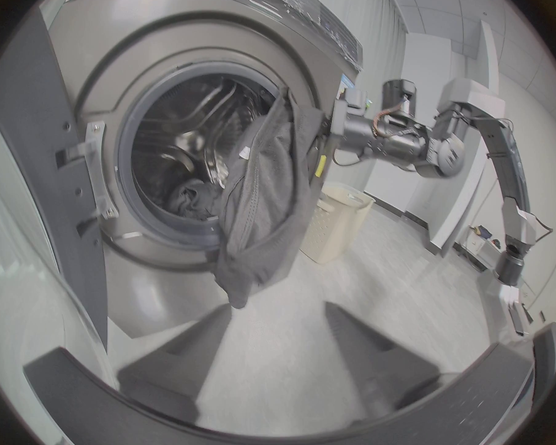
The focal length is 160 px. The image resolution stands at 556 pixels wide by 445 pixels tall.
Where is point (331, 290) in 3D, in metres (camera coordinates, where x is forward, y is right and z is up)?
(0.654, 0.237, -0.301)

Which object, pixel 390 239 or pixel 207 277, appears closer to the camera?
pixel 207 277

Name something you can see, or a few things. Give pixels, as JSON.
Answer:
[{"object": "hanging garment", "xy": [256, 195]}]

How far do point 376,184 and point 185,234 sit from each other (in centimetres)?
260.5

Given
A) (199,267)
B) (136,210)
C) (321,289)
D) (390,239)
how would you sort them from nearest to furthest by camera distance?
(136,210)
(199,267)
(321,289)
(390,239)

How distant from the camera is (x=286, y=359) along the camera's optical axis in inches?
15.05

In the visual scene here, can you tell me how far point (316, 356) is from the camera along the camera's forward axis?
1.317 feet

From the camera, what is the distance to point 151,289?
0.253 metres

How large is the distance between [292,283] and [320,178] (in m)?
0.447

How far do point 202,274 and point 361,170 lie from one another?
7.108 feet

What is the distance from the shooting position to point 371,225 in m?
1.408

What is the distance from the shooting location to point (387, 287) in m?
0.731

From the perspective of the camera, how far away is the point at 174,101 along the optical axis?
0.320 metres

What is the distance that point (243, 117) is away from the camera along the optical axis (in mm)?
493

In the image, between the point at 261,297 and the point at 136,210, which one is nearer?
the point at 136,210

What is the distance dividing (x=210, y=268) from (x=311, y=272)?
51.8 cm

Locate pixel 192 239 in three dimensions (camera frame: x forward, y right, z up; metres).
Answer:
(0.278, -0.161, -0.032)

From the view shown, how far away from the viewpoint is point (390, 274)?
83.1cm
